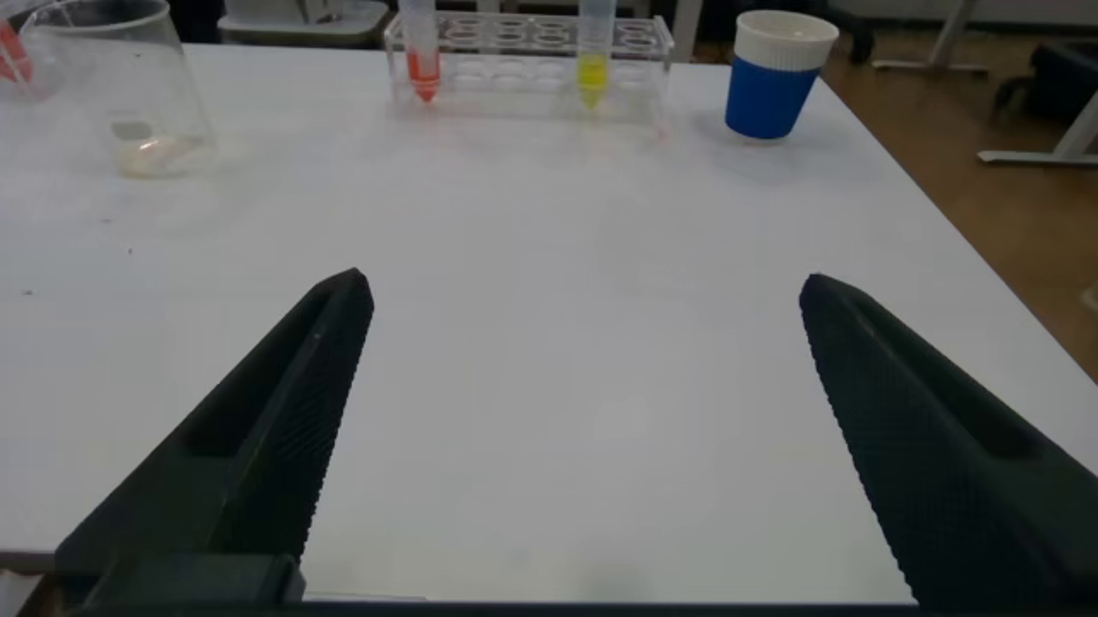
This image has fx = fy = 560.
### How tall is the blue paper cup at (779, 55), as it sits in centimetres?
9.2

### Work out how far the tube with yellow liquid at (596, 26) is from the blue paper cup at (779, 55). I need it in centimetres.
15.1

